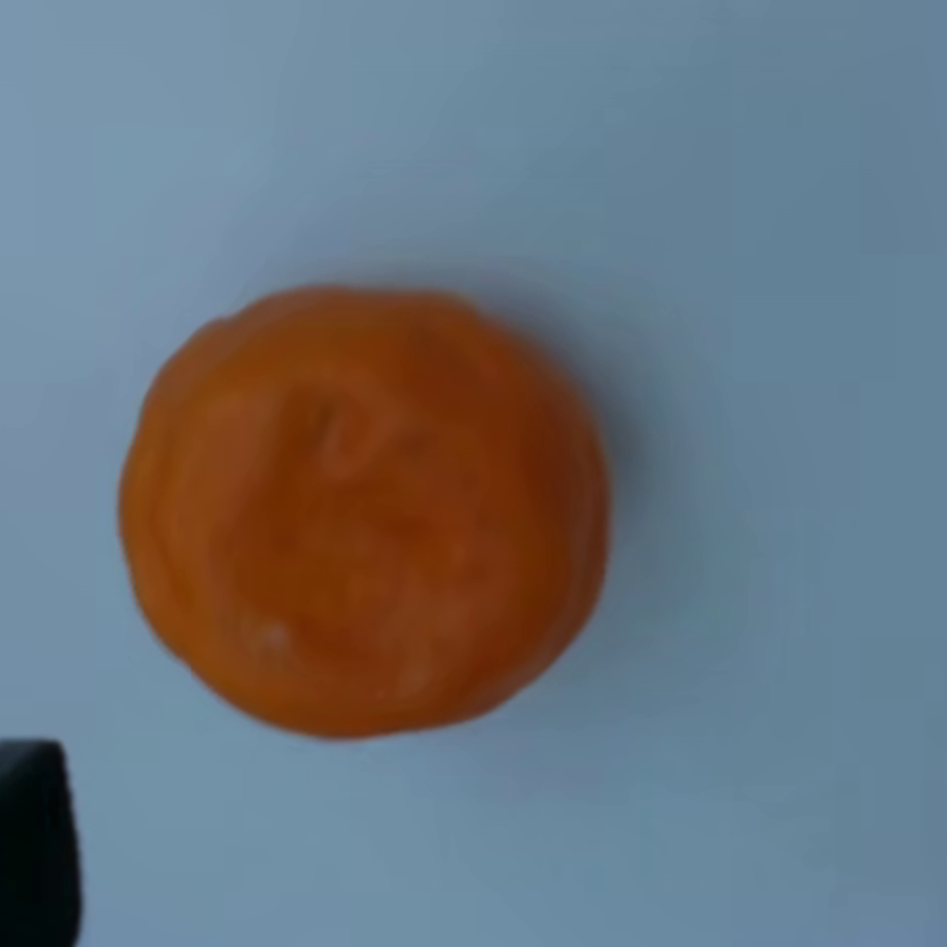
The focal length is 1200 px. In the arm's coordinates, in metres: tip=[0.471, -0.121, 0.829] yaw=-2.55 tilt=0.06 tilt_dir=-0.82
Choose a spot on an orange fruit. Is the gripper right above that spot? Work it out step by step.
Orange fruit: at (365, 498)
Going straight down, the gripper lands at: (510, 593)
Error right in the picture: about -0.019 m
Error up in the picture: about 0.013 m
Picture right, in the arm's axes = (cos(yaw), sin(yaw)) = (cos(-2.55), sin(-2.55)) = (-0.830, -0.558)
Picture up, in the arm's axes = (-sin(yaw), cos(yaw)) = (0.558, -0.830)
Move = error right * picture right + error up * picture up = -0.019 * (-0.830, -0.558) + 0.013 * (0.558, -0.830) = (0.023, 0.000) m
New position = tip + move = (0.471, -0.121) + (0.023, 0.000) = (0.494, -0.121) m
Distance to move = sqrt(0.023^2 + 0.000^2) = 0.023 m
Lined up (within 0.02 m)? 0.023 >= 0.02, so no
